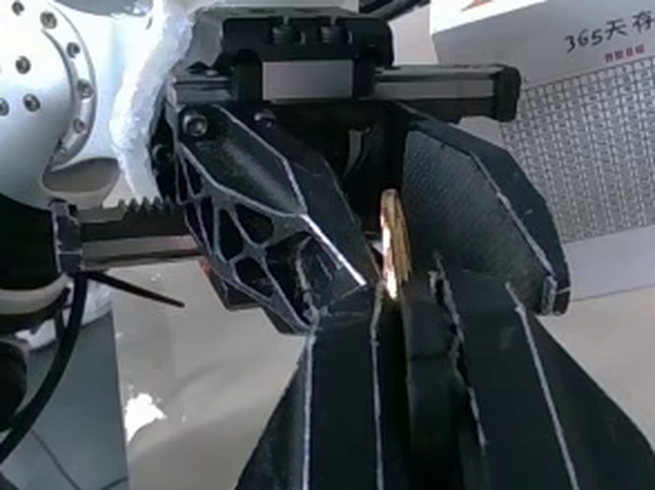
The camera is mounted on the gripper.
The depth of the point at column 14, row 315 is 34.0 centimeters.
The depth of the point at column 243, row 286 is 16.8 centimeters.
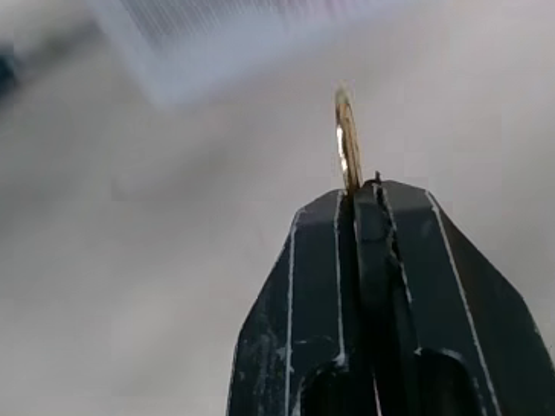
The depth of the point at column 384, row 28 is 29.1 centimeters.
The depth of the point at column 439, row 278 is 6.7 centimeters.
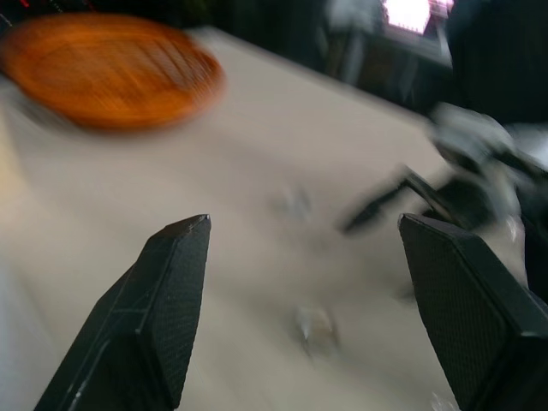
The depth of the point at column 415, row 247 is 9.6 centimeters.
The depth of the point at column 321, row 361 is 28.2 centimeters.
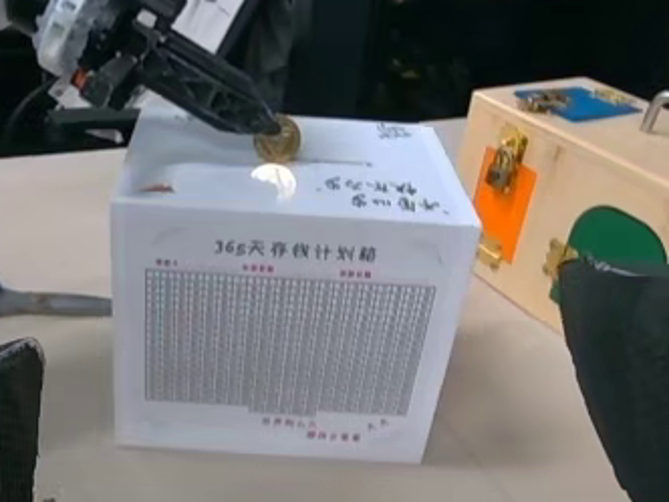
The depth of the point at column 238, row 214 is 35.7 centimeters.
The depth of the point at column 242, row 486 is 40.1 centimeters.
